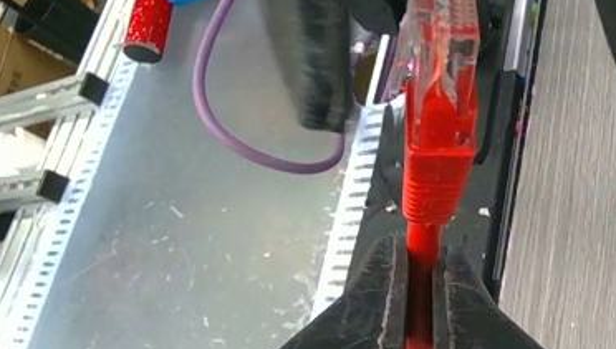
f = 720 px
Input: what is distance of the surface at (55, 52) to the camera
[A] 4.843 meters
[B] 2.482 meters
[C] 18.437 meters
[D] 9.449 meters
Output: [B]
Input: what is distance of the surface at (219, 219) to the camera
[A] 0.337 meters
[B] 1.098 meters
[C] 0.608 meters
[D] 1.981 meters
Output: [C]
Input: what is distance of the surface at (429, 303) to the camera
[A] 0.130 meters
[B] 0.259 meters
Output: [A]
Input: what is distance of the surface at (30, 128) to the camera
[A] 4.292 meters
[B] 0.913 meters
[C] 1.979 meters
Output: [B]
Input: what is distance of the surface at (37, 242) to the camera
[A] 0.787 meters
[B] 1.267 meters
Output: [A]
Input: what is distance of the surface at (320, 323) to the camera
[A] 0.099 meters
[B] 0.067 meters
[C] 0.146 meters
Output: [A]
